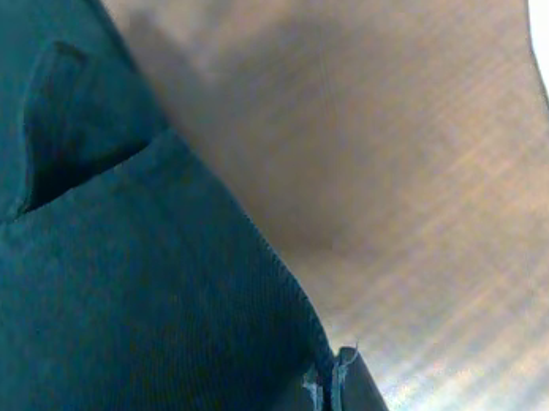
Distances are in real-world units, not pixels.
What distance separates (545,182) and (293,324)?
9.8cm

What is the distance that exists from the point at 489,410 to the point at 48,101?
0.180m

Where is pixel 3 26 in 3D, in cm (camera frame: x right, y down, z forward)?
(-9.5, -6.3, 19.0)

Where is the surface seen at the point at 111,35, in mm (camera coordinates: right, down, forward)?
(-57, -61, 189)

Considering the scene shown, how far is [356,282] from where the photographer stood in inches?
6.69

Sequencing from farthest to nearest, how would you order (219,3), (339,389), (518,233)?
(219,3), (518,233), (339,389)

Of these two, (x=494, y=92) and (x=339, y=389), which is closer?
(x=339, y=389)

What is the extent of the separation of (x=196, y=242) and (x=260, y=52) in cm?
7.0

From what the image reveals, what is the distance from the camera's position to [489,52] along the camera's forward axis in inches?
6.89

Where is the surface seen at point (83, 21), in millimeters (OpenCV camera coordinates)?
(-67, -65, 188)

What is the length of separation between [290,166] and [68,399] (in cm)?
10.3

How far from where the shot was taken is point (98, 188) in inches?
6.99

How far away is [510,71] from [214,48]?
105 mm

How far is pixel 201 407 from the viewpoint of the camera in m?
0.167

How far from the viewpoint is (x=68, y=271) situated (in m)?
0.174

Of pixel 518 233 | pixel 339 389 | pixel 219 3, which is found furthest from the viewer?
pixel 219 3

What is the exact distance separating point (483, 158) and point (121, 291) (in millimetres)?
129

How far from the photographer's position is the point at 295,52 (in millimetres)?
182

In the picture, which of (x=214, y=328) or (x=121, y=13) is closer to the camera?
(x=214, y=328)

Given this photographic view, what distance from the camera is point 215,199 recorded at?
0.176 meters

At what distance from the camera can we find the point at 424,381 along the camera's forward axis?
0.163 meters

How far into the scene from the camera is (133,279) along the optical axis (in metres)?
0.173
